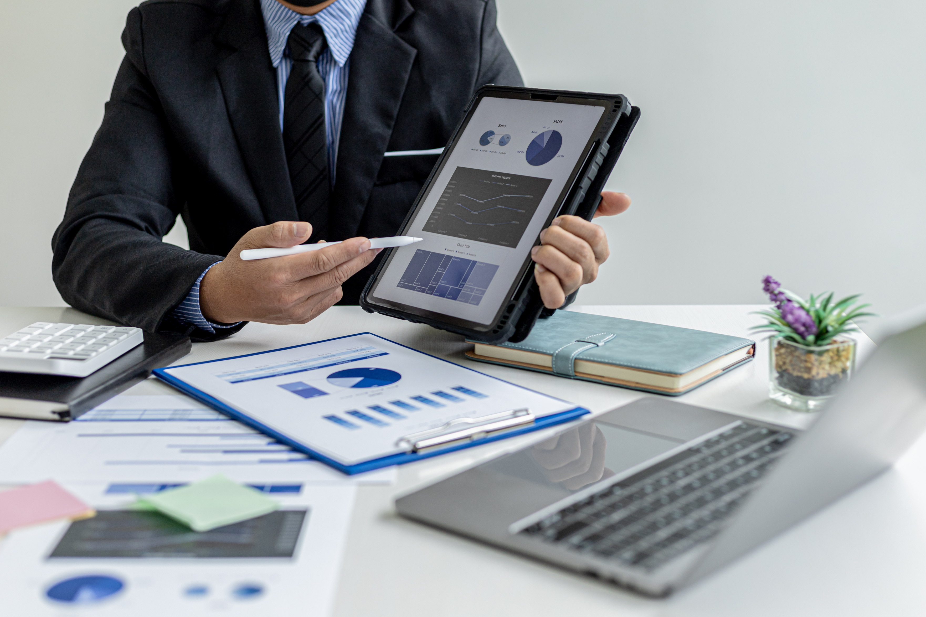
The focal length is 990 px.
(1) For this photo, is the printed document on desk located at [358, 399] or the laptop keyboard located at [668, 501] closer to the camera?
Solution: the laptop keyboard
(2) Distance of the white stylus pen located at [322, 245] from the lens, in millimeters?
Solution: 956 millimeters
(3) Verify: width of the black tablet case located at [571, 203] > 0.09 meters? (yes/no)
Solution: yes
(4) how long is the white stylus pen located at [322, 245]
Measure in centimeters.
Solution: 17.6 centimeters
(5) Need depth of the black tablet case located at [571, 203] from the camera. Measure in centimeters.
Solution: 90.7 centimeters
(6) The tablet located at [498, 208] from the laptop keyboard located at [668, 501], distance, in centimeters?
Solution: 40.5 centimeters
